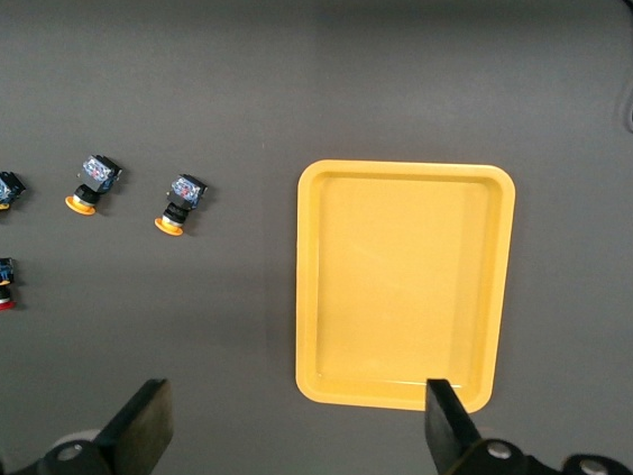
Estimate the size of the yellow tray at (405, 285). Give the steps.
Actual span ≈ 33.6 cm
Edges: (398, 409), (407, 163)
Span in the image = sqrt((407 - 398)^2 + (409 - 163)^2) = 246 px
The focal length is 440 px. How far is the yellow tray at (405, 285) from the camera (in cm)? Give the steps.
Depth = focal length * actual span / span in the image = 440 * 33.6 / 246 = 60.1 cm
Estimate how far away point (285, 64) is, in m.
0.55
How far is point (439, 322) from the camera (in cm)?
59.2
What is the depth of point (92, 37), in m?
0.57
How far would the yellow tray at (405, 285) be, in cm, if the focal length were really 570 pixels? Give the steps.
Depth = focal length * actual span / span in the image = 570 * 33.6 / 246 = 77.9 cm
